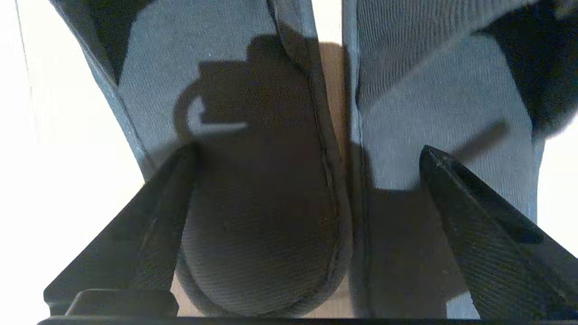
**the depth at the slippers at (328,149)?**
11.2 centimeters.

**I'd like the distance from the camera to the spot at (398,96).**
11.5 centimeters.

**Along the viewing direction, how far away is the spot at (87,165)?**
11.8 centimeters.

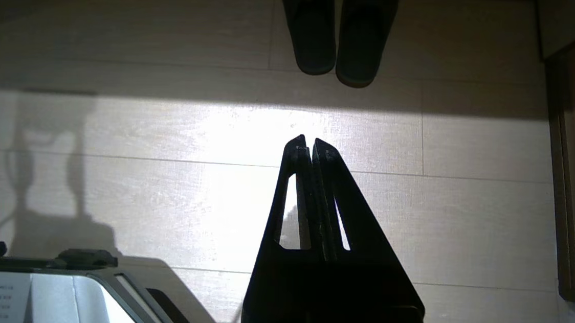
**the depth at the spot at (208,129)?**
63.6 centimeters.

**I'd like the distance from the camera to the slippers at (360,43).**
64.2 centimeters.

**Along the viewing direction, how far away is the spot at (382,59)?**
66.8 centimeters.

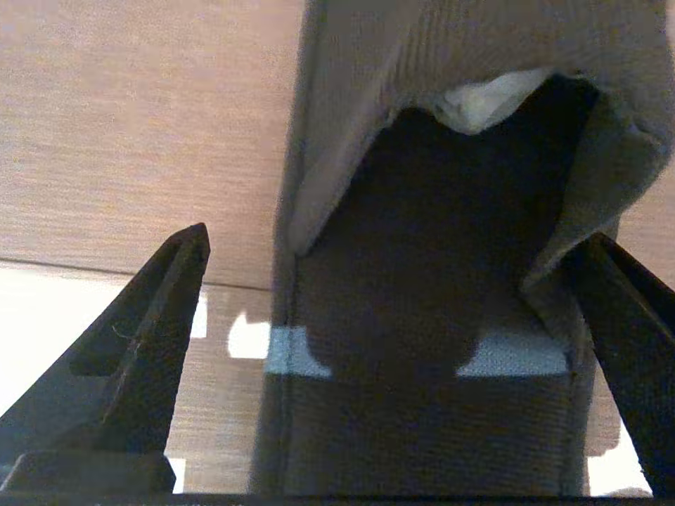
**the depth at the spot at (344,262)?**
10.9 centimeters.

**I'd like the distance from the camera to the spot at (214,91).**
17.0 centimeters.

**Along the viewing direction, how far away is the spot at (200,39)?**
17.5 centimeters.

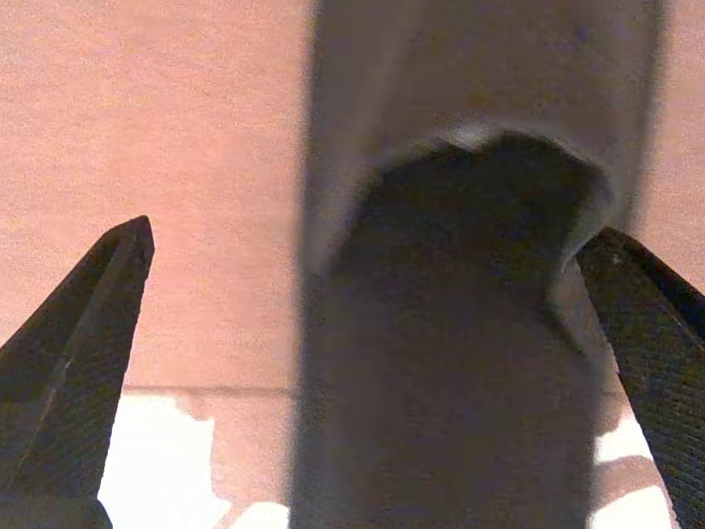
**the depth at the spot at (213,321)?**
18.5 centimeters.

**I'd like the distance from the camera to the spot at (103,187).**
20.0 centimeters.

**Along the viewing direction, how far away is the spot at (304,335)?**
18.4 centimeters.

